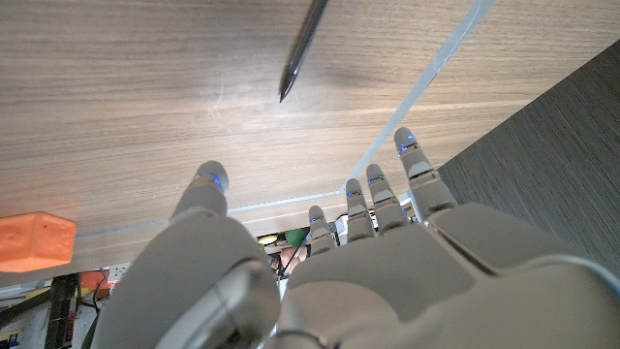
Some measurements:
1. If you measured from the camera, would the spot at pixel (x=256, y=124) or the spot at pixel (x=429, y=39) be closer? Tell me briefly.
The spot at pixel (x=429, y=39).
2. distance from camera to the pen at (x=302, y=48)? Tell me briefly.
I'd say 0.155 m.
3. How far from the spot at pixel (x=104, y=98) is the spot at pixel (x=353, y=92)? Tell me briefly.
Close to 0.203 m.
